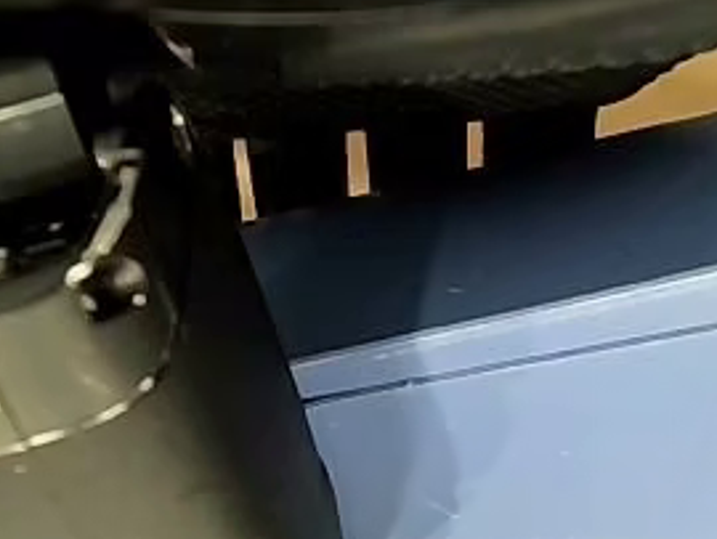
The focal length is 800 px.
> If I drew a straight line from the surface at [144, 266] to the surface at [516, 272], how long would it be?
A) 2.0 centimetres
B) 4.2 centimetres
B)
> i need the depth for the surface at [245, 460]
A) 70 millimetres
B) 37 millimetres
A)
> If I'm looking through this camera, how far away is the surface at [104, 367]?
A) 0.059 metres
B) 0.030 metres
A)
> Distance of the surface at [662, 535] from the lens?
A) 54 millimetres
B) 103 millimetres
B)
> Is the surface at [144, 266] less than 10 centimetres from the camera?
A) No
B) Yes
B)
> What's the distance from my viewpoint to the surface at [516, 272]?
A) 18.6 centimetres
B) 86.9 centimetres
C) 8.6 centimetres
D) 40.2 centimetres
C)
